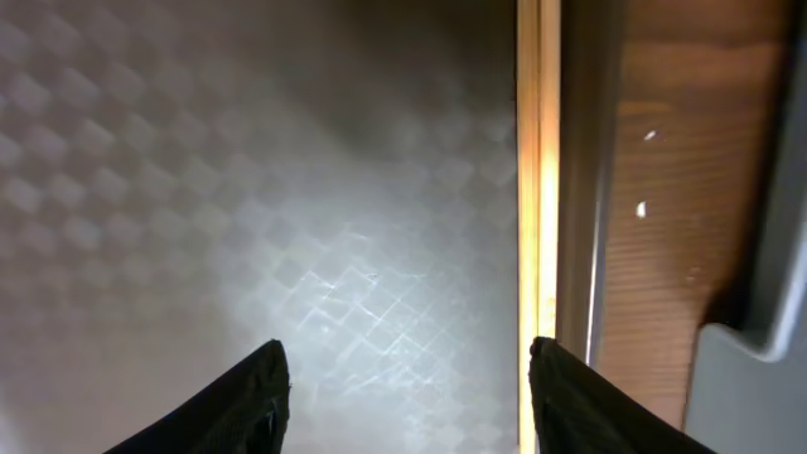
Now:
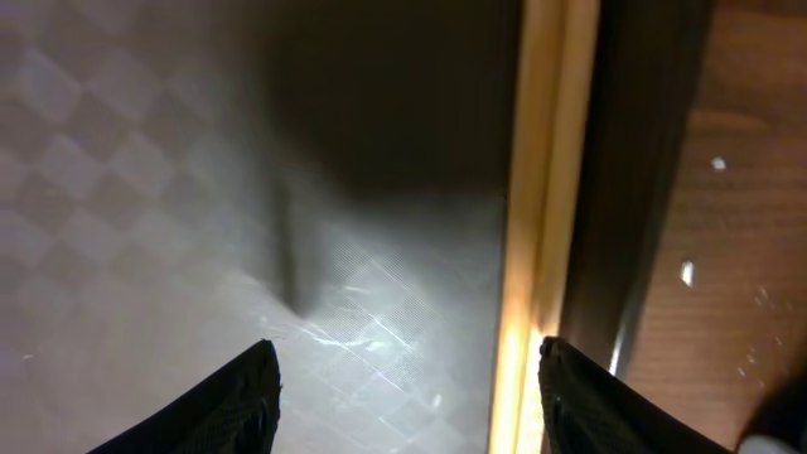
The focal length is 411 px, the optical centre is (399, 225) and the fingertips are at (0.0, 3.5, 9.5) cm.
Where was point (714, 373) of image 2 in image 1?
[671, 281]
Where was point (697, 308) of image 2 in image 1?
[650, 234]
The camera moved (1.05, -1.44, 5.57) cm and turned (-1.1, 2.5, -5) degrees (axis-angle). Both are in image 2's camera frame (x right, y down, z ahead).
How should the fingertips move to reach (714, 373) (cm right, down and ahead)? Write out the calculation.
In image 1: (671, 281)
Lens distortion: small
With the camera's turn undone = (671, 281) rotated by (1.1, -2.5, 5) degrees = (640, 294)
Shift in y = 294 - 373 = -79 px
Pixels from centre = 294 - 225 = 69 px
Depth = (focal length · move down - pixels from centre · move ahead) / shift = (411 · (-1.44) - 69 · 5.57) / (-79) = (-591.84 - 384.33) / (-79) = -976.17 / (-79) = 12.4 cm
Right of the camera ≈ 9.6 cm
Down from the camera ≈ 4.6 cm
Offset = (right, down, depth) - fingertips = (9.6, 4.6, 12.4) - (0.0, 3.5, 9.5) = (9.6, 1.1, 2.9) cm
Between the fingers? no
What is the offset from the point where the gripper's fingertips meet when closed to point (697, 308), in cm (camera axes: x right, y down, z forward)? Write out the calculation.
In image 1: (650, 234)
Lens distortion: small
With the camera's turn undone = (650, 234) rotated by (1.1, -2.5, 5) degrees = (625, 247)
Shift in x = 625 - 697 = -72 px
Pixels from centre = 625 - 399 = 226 px
Depth = (focal length · move right - pixels from centre · move ahead) / shift = (411 · 1.05 - 226 · 5.57) / (-72) = (431.55 - 1258.82) / (-72) = -827.27 / (-72) = 11.5 cm
Right of the camera ≈ 8.5 cm
Down from the camera ≈ 2.4 cm
Offset = (right, down, depth) - fingertips = (8.5, 2.4, 11.5) - (0.0, 3.5, 9.5) = (8.5, -1.1, 2.0) cm
Between the fingers? no
